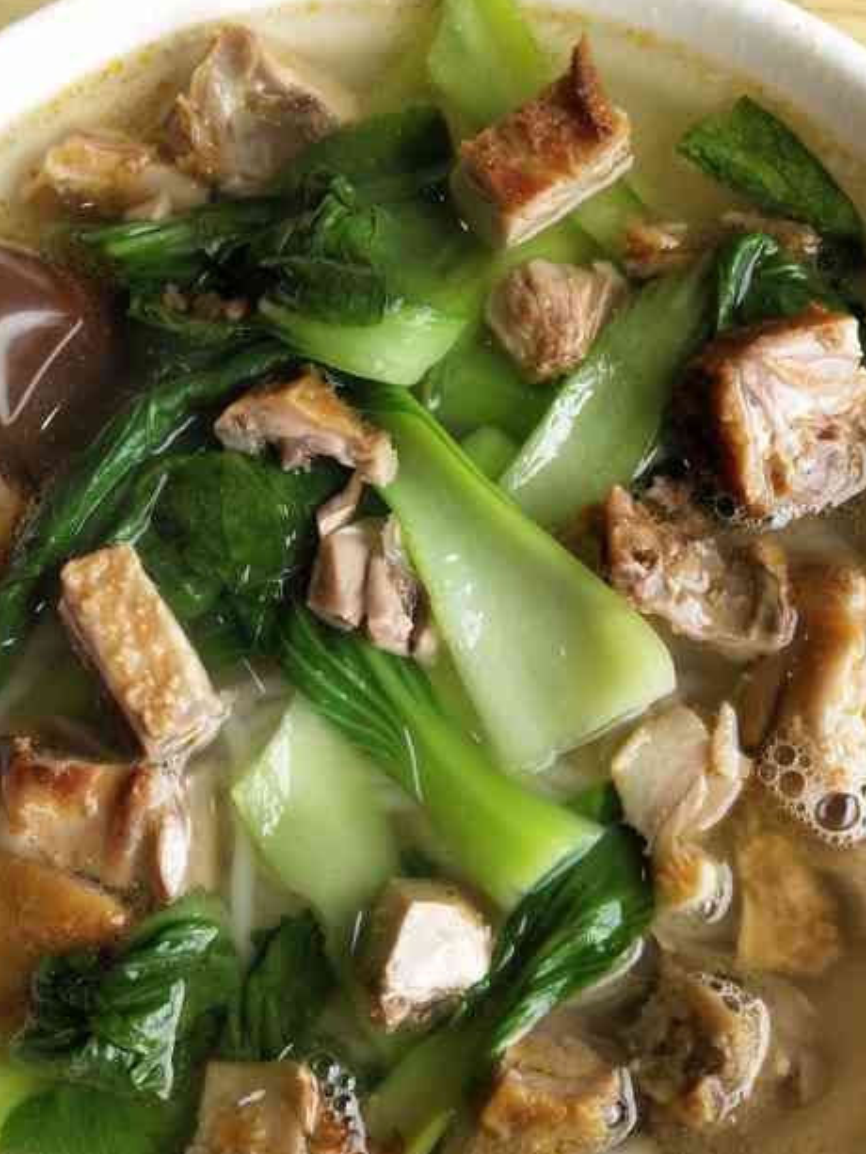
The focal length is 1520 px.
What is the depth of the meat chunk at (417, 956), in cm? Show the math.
Edges: (398, 880), (398, 1029)
Real span ≈ 2.1 cm
Apparent span = 1029 - 880 = 149 px
Distance from the camera = focal length * real span / apparent span = 1520 * 2.1 / 149 = 21.4 cm
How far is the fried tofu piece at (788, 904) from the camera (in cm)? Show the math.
Edges: (783, 836), (784, 978)
Real span ≈ 2.1 cm
Apparent span = sqrt((784 - 783)^2 + (978 - 836)^2) = 142 px
Distance from the camera = focal length * real span / apparent span = 1520 * 2.1 / 142 = 22.5 cm
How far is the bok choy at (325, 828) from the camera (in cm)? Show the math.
Edges: (253, 753), (390, 880)
Real span ≈ 2.7 cm
Apparent span = sqrt((390 - 253)^2 + (880 - 753)^2) = 187 px
Distance from the camera = focal length * real span / apparent span = 1520 * 2.7 / 187 = 21.9 cm
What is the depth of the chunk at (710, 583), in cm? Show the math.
Edges: (600, 518), (795, 628)
Real span ≈ 3.4 cm
Apparent span = sqrt((795 - 600)^2 + (628 - 518)^2) = 224 px
Distance from the camera = focal length * real span / apparent span = 1520 * 3.4 / 224 = 23.1 cm
